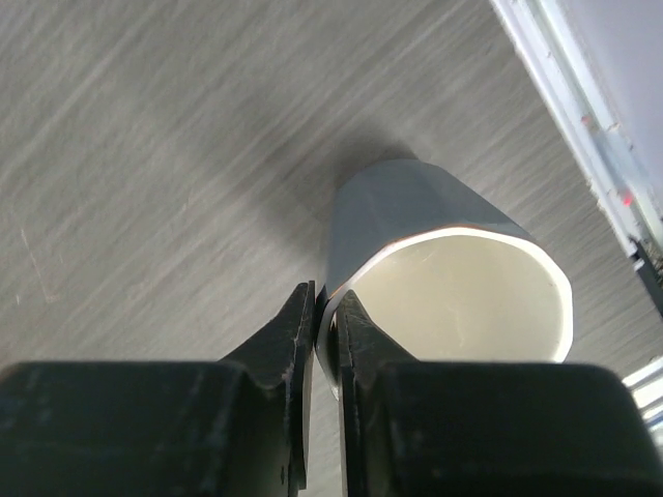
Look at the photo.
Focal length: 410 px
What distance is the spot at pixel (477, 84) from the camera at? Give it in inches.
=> 8.1
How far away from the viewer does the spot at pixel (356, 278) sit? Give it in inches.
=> 4.6
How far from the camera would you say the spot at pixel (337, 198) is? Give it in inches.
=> 8.4
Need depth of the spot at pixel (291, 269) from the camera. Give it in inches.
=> 9.5
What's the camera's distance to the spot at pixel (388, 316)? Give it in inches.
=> 7.3
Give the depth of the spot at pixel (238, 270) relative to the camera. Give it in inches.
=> 9.4
